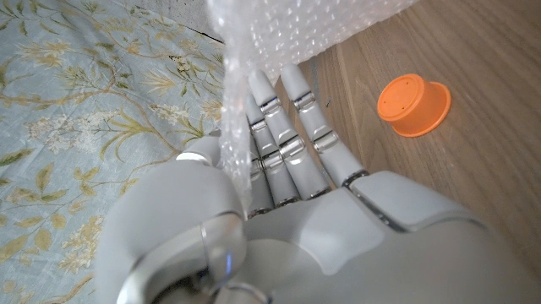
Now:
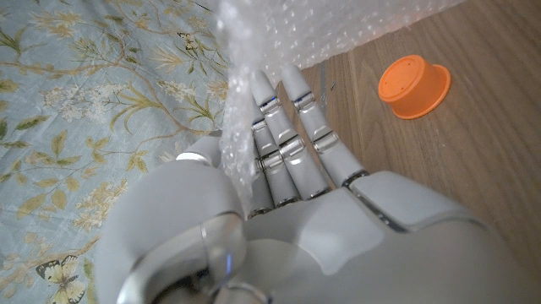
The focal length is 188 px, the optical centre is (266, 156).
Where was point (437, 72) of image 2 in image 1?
[436, 90]
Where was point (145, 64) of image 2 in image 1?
[137, 89]
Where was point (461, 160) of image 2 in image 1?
[474, 181]
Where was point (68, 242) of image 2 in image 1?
[52, 288]
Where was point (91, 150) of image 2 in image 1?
[80, 182]
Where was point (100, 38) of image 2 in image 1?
[90, 65]
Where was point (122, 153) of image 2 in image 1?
[113, 183]
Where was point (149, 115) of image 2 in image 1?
[141, 141]
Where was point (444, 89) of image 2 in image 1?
[445, 106]
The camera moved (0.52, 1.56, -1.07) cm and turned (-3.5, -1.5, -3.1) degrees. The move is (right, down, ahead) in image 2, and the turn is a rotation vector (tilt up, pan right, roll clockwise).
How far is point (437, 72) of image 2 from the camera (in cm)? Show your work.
Same point in image 1: (436, 90)
Lens distortion: small, but non-square pixels can throw off triangulation
Estimated depth: about 19.2 cm
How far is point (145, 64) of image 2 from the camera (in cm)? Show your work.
Same point in image 1: (137, 89)
Lens distortion: small, but non-square pixels can throw off triangulation
Estimated depth: about 54.2 cm
